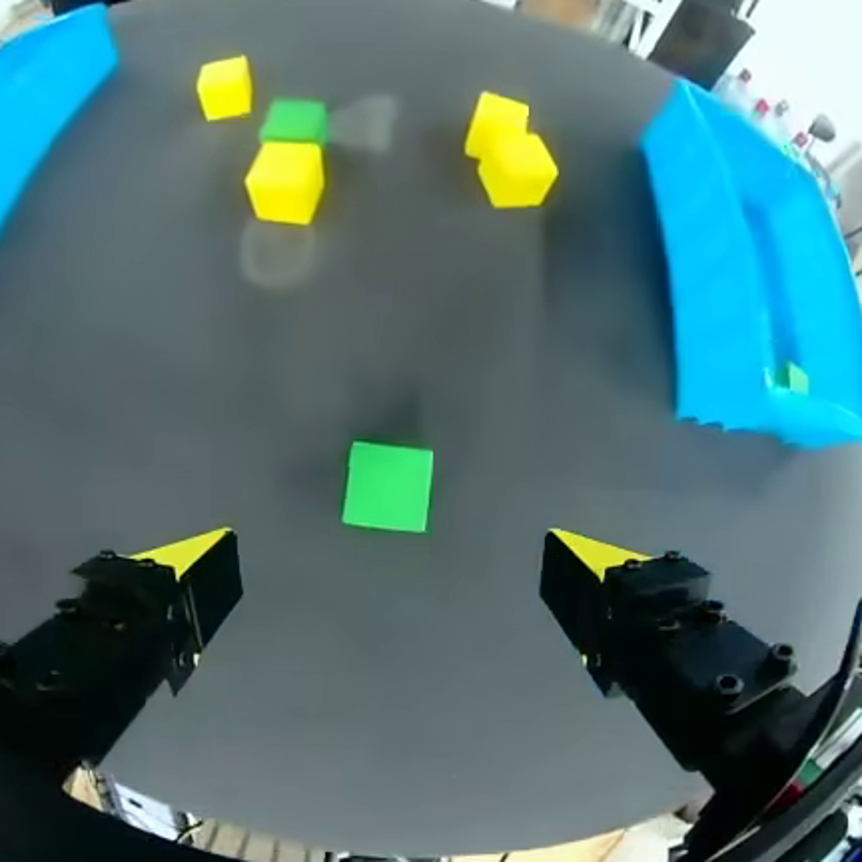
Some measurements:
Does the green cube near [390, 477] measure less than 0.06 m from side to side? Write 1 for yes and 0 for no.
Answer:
1
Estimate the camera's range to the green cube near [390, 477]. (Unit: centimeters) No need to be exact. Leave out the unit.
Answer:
14
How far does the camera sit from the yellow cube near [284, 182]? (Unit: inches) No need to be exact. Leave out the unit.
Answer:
7
